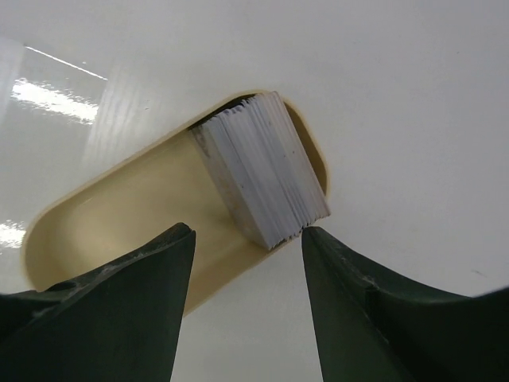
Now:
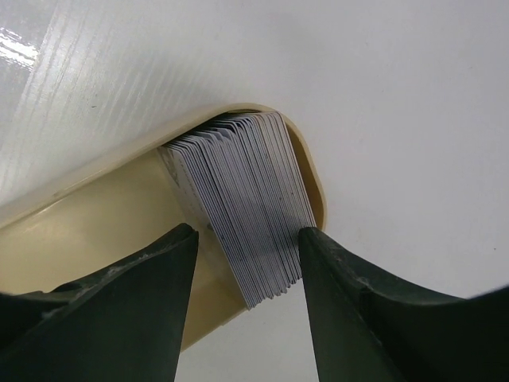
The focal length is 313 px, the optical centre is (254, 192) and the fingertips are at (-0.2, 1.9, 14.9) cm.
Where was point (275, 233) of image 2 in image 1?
[285, 187]
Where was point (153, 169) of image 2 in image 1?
[189, 147]
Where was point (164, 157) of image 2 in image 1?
[197, 135]
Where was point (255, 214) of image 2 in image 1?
[269, 173]
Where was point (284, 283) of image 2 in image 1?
[296, 228]
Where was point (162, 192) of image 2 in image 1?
[196, 166]
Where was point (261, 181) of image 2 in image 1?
[268, 144]
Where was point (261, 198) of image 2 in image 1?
[271, 160]
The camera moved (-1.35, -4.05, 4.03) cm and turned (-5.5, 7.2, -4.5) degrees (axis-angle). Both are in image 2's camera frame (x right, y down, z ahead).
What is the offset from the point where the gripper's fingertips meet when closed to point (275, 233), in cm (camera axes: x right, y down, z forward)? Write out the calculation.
Match in image 1: (285, 187)
Lens distortion: small
Without the rotation = (285, 187) rotated by (5.5, -7.2, 4.5) degrees = (247, 158)
Disparity in y = 158 - 233 = -75 px
Pixels from centre = 158 - 192 = -34 px
Depth = (focal length * move down - pixels from centre * move ahead) / disparity = (313 * (-4.05) - (-34) * 4.03) / (-75) = (-1267.65 - (-137.02)) / (-75) = -1130.63 / (-75) = 15.1 cm
Right of the camera = (x - centre x) * depth / focal length = (275 - 254) * 15.1 / 313 = 1.0 cm
Down from the camera = (y - centre y) * depth / focal length = (233 - 192) * 15.1 / 313 = 2.0 cm
From the fingertips = (right, down, depth) - fingertips = (1.0, 2.0, 15.1) - (-0.2, 1.9, 14.9) = (1.2, 0.1, 0.2) cm
Between the fingers? yes
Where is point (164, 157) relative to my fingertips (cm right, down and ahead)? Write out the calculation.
Match in image 1: (197, 135)
Lens distortion: small
Without the rotation = (197, 135) rotated by (5.5, -7.2, 4.5) degrees = (160, 95)
Disparity in y = 95 - 157 = -62 px
Pixels from centre = 95 - 192 = -97 px
Depth = (focal length * move down - pixels from centre * move ahead) / disparity = (313 * (-4.05) - (-97) * 4.03) / (-62) = (-1267.65 - (-390.91)) / (-62) = -876.74 / (-62) = 14.1 cm
Right of the camera = (x - centre x) * depth / focal length = (164 - 254) * 14.1 / 313 = -4.1 cm
Down from the camera = (y - centre y) * depth / focal length = (157 - 192) * 14.1 / 313 = -1.6 cm
From the fingertips = (right, down, depth) - fingertips = (-4.1, -1.6, 14.1) - (-0.2, 1.9, 14.9) = (-3.9, -3.5, -0.8) cm
Between the fingers? no
